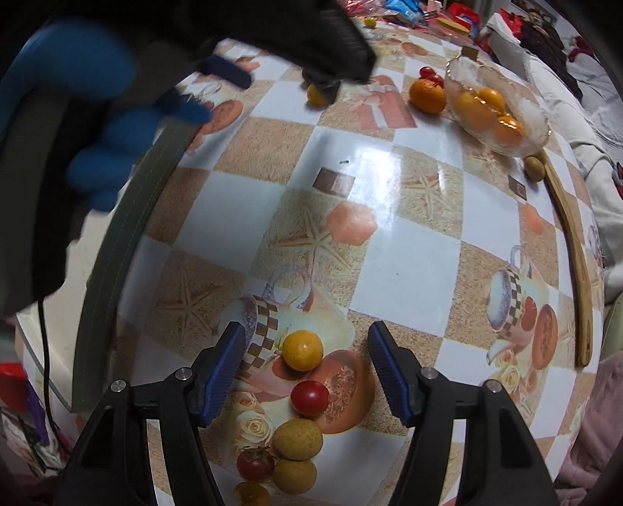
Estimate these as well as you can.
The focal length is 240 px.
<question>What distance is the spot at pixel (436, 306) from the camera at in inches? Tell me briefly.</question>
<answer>The camera is separated from the spot at pixel (436, 306) by 5.1 in.</answer>
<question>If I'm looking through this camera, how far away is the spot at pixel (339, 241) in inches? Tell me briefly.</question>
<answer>The spot at pixel (339, 241) appears at a camera distance of 5.7 in.</answer>
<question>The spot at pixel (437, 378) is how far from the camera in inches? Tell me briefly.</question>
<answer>From the lens, the spot at pixel (437, 378) is about 2.5 in away.</answer>
